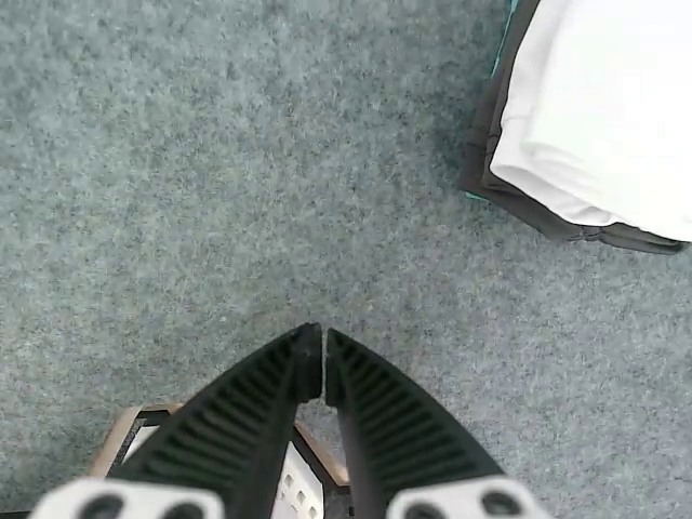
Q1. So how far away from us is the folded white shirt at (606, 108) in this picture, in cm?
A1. 16.6 centimeters

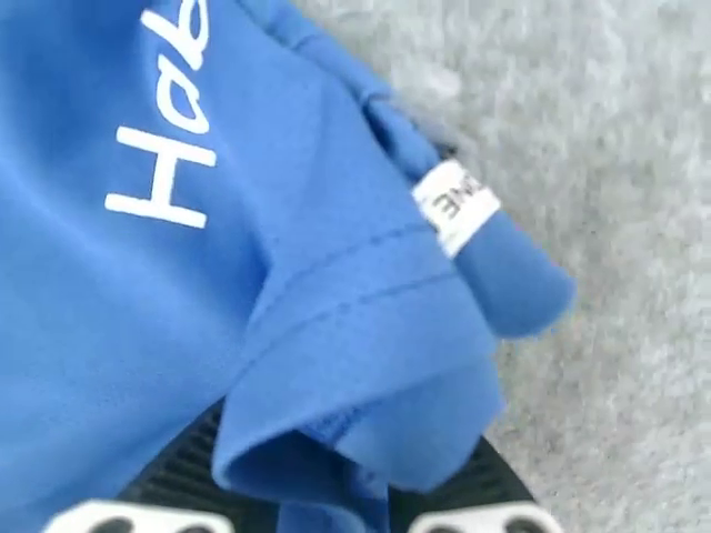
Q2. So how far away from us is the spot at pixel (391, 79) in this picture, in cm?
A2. 12.2 centimeters

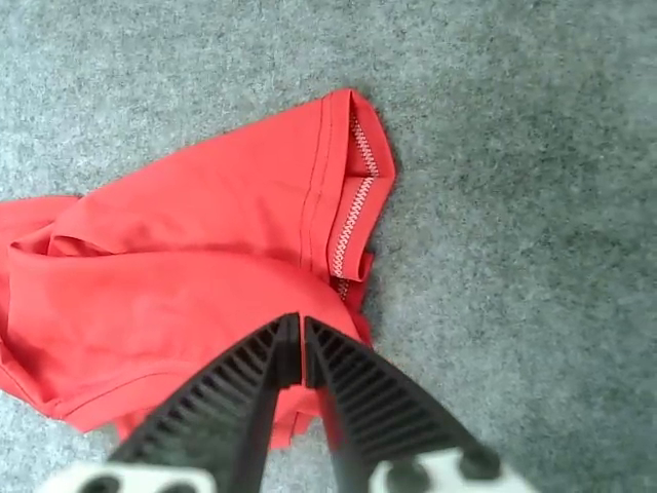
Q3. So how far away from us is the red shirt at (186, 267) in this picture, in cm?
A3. 24.2 centimeters

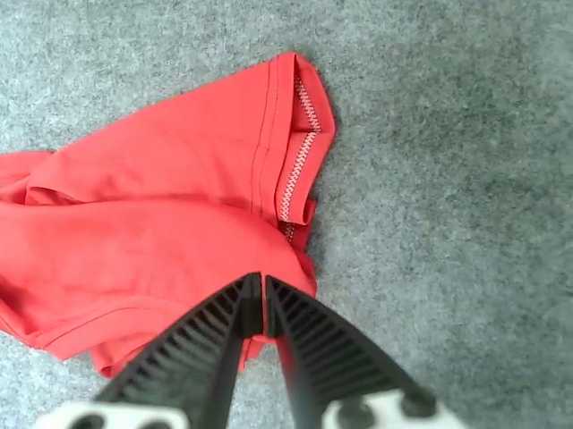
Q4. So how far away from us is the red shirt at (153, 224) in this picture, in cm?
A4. 23.8 centimeters

